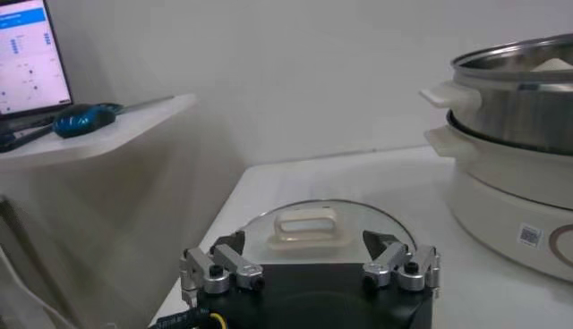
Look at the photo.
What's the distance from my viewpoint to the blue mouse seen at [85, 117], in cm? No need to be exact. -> Roughly 39 cm from the viewpoint.
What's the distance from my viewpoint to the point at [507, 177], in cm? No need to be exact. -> Roughly 30 cm from the viewpoint.
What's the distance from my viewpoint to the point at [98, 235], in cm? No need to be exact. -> Roughly 91 cm from the viewpoint.
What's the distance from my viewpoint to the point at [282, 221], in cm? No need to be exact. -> Roughly 39 cm from the viewpoint.
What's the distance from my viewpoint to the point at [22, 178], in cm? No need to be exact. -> Roughly 86 cm from the viewpoint.
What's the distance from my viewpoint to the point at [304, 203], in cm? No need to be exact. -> Roughly 54 cm from the viewpoint.
